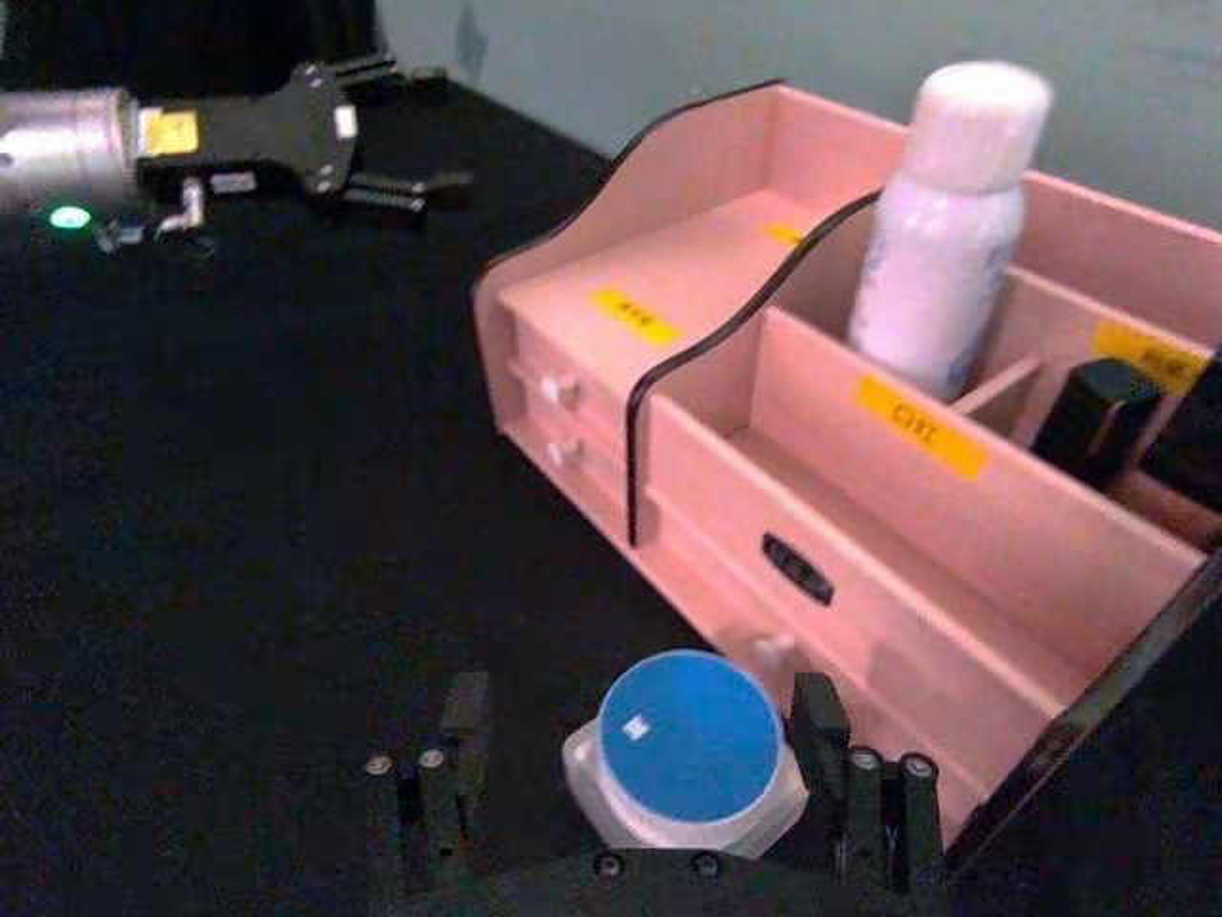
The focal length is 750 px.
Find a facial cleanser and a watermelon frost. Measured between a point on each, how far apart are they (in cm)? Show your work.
Facial cleanser: pixel (949, 228), depth ≈ 22.6 cm
Watermelon frost: pixel (688, 751), depth ≈ 21.4 cm
Offset across the image ≈ 17.3 cm
Depth offset = 22.6 − 21.4 = 1.2 cm
Total distance = √(offset across the image² + depth offset²) = √(17.3² + 1.2²) = 17.3 cm
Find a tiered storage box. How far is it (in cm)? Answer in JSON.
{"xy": [669, 325], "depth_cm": 32.0}
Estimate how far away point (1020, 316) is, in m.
0.266
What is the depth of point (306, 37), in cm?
87.3
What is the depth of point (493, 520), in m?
0.354
